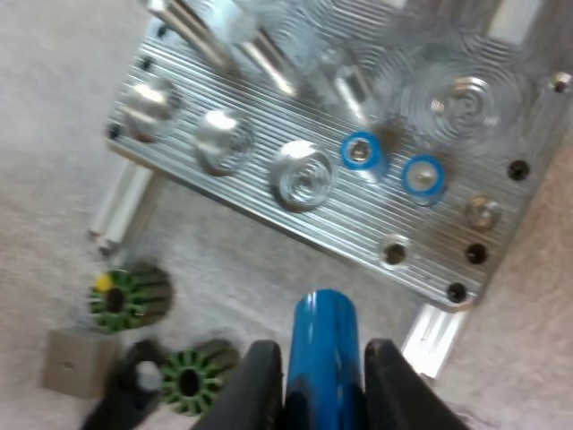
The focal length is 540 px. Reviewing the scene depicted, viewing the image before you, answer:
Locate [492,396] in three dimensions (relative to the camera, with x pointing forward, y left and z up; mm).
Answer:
(325, -118, -102)

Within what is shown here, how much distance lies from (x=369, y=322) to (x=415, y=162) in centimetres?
13.7

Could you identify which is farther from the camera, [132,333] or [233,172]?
[132,333]

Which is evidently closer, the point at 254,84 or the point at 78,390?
the point at 254,84

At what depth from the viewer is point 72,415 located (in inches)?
15.56

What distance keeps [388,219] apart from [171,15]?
161 millimetres

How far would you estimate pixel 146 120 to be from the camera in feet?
1.097

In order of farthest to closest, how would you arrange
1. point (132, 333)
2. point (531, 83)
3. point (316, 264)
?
point (132, 333) → point (316, 264) → point (531, 83)

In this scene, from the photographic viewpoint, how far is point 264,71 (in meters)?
0.312

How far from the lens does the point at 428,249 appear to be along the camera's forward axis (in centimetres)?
28.4

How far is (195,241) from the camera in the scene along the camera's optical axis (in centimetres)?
38.1

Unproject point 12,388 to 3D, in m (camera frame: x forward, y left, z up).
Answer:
(0.410, 0.209, -0.123)

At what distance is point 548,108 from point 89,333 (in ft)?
1.033

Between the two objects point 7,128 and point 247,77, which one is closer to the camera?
point 247,77

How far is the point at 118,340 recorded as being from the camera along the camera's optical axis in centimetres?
38.3

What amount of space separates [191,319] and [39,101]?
8.22 inches

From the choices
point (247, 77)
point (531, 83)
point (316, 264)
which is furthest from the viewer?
point (316, 264)

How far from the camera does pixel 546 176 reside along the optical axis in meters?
0.324

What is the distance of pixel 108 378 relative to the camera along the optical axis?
0.375m

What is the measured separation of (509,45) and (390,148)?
7.8 cm

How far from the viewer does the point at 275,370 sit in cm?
9.9

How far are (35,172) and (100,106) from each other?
2.87 inches

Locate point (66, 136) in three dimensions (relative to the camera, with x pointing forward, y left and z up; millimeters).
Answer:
(415, 171, 66)
